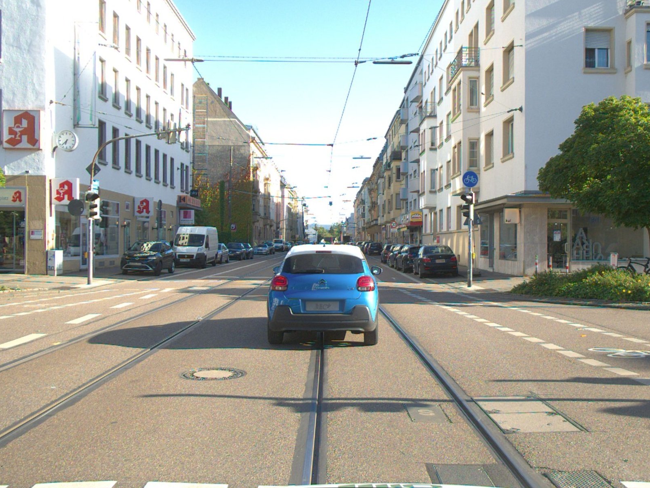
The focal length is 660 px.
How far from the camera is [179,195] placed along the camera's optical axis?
168ft

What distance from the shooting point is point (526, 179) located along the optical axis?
90.1ft

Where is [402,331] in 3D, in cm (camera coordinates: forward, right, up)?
(1194, 141, -153)

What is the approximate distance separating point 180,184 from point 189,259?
13.1 metres

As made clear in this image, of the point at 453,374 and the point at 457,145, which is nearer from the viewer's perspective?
the point at 453,374

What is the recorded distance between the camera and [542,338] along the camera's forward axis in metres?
10.9

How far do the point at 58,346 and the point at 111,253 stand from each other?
1105 inches

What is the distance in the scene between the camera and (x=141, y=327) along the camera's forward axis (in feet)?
40.8

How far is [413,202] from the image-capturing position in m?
66.3

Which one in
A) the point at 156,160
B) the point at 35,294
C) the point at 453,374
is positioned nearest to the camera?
the point at 453,374

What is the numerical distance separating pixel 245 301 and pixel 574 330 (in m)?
8.77

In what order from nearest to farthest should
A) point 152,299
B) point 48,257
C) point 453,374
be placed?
point 453,374, point 152,299, point 48,257

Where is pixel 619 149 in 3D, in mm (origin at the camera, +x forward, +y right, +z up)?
(17395, 7964, 2427)

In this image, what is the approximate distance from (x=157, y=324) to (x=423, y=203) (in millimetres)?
41952

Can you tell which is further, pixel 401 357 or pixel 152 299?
pixel 152 299

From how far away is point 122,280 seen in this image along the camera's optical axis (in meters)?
27.8

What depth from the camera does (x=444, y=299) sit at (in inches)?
746

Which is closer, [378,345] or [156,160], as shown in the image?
[378,345]

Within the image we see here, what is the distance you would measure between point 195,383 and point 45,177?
76.1 feet

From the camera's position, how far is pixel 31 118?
2760 cm

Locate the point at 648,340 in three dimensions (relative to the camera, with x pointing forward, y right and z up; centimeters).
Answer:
(1081, 545, -155)

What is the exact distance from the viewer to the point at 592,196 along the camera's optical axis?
19.3m

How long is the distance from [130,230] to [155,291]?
17875 mm
